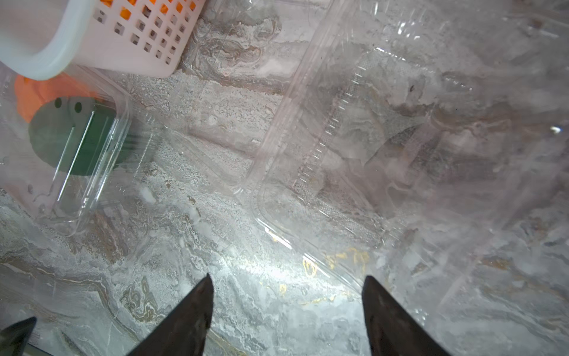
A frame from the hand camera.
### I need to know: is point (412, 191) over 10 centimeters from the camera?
Yes

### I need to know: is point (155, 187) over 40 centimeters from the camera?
No

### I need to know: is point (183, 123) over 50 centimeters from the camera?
No

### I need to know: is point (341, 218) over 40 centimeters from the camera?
No

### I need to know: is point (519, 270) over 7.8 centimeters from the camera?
Yes

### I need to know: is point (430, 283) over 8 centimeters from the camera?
Yes

